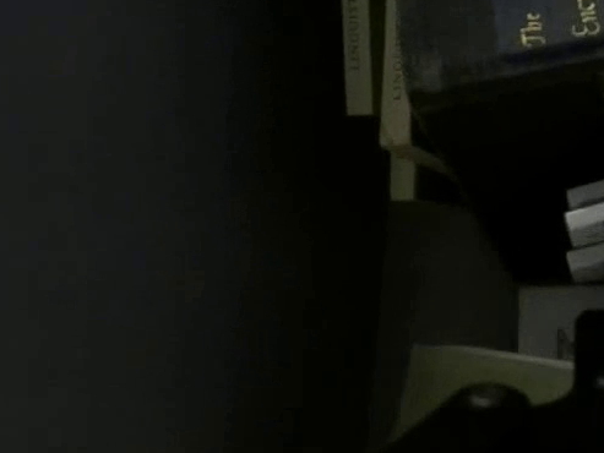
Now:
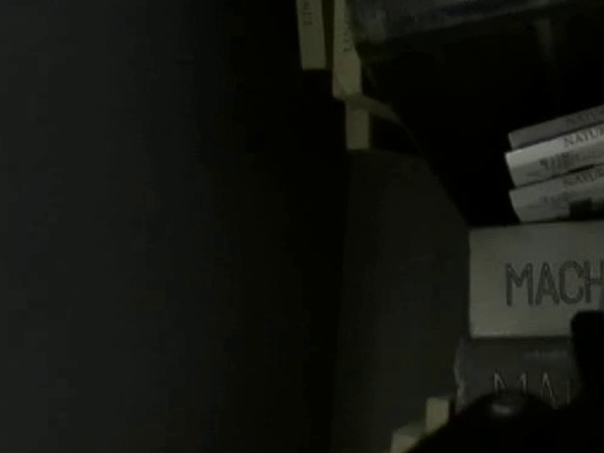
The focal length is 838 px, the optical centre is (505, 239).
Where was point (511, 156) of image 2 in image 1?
[571, 215]
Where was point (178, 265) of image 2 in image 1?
[209, 319]
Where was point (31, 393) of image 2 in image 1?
out of view
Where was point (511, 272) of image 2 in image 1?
[563, 336]
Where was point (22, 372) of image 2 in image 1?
[38, 441]
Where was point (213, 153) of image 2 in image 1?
[251, 200]
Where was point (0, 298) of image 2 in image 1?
[18, 360]
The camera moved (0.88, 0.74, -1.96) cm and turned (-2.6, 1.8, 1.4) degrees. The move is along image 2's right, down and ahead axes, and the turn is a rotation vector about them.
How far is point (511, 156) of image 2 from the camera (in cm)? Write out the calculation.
Same point in image 1: (571, 215)
Lens distortion: small
With the camera's turn undone = (571, 215) rotated by (2.6, -1.8, -1.4) degrees = (544, 176)
Shift in x = 544 - 511 = 33 px
Pixels from centre = 544 - 505 = 39 px
Depth = (focal length × move right - pixels from centre × move ahead) / shift = (838 × 0.88 - 39 × (-1.96)) / 33 = (737.44 - (-76.44)) / 33 = 813.88 / 33 = 24.7 cm
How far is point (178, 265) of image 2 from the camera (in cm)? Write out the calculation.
Same point in image 1: (209, 319)
Lens distortion: small
With the camera's turn undone = (209, 319) rotated by (2.6, -1.8, -1.4) degrees = (182, 289)
Shift in y = 289 - 265 = 24 px
Pixels from centre = 289 - 239 = 50 px
Depth = (focal length × move down - pixels from centre × move ahead) / shift = (838 × 0.74 - 50 × (-1.96)) / 24 = (620.12 - (-98)) / 24 = 718.12 / 24 = 29.9 cm
